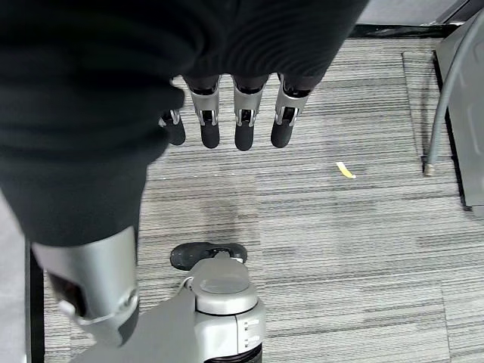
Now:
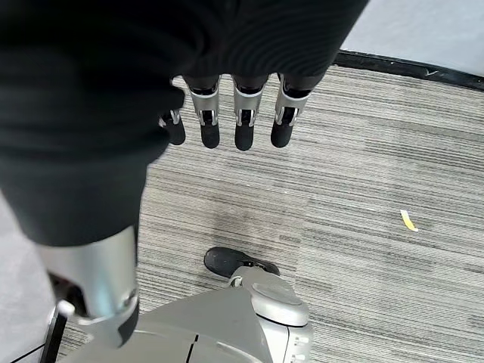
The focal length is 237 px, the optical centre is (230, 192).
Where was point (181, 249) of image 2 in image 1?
[145, 258]
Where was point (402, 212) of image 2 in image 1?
[338, 164]
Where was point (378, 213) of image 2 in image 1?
[319, 171]
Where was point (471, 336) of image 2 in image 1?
[423, 255]
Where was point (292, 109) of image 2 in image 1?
on the gripper
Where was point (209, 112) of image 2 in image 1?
on the gripper
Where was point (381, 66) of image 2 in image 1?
hidden
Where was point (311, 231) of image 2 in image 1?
[265, 203]
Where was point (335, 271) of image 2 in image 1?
[295, 233]
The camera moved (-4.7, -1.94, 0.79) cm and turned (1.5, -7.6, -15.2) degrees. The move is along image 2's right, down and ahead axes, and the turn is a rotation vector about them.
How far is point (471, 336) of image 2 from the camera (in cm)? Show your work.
Same point in image 1: (423, 255)
Lens distortion: too large to triangulate
Estimated depth ≈ 55.8 cm
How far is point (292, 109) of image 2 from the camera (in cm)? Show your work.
Same point in image 1: it moves with the camera, so can't triangulate
Estimated depth ≈ 14.8 cm
